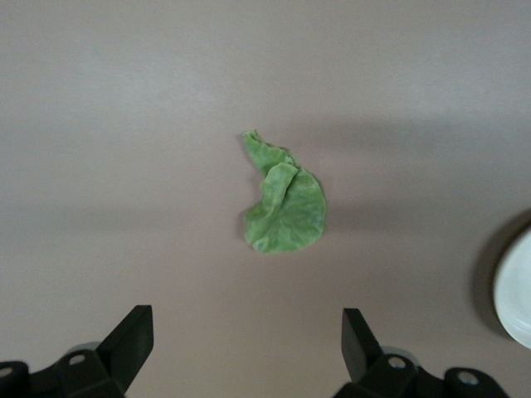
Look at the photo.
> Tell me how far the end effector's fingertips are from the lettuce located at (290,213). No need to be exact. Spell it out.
Twenty-two centimetres.
